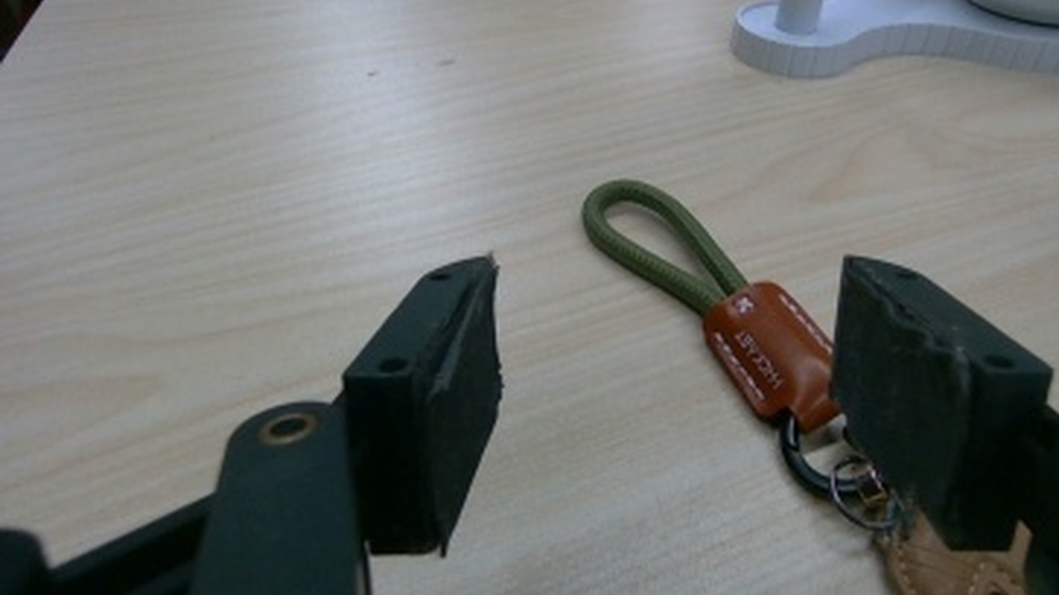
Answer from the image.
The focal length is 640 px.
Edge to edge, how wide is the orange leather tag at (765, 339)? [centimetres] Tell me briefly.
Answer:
I'd estimate 2.4 centimeters.
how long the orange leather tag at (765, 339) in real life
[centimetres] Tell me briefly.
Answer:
I'd say 3.8 centimeters.
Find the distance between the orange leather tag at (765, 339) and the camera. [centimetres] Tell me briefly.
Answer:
Depth: 15.6 centimeters.
